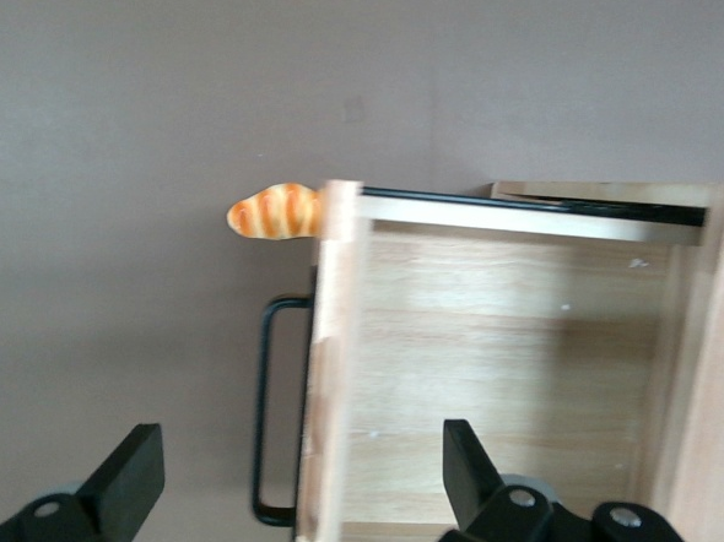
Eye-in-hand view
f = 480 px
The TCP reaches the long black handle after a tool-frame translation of 3 centimetres left, 18 centimetres down and 18 centimetres forward.
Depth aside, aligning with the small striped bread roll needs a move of 4 centimetres left and 4 centimetres up.
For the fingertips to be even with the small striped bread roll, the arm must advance 37 centimetres.
